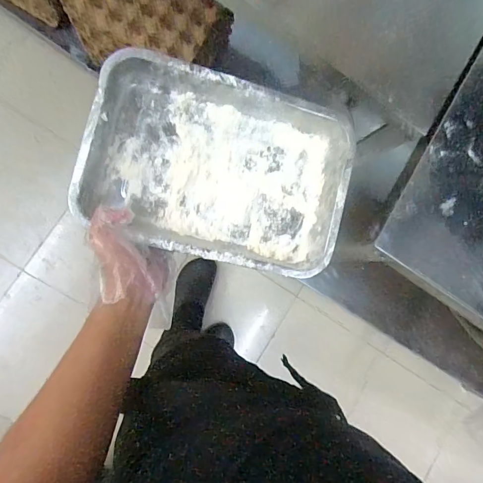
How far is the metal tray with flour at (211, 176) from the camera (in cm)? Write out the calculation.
Edges: (84, 129), (346, 199)
Physical size ≈ 33.3 cm
Size in the image = √((346 − 84)² + (199 − 129)²) = 271 px
Focal length ≈ 390 px
Distance = focal length × physical size / size in the image = 390 × 33.3 / 271 = 47.9 cm
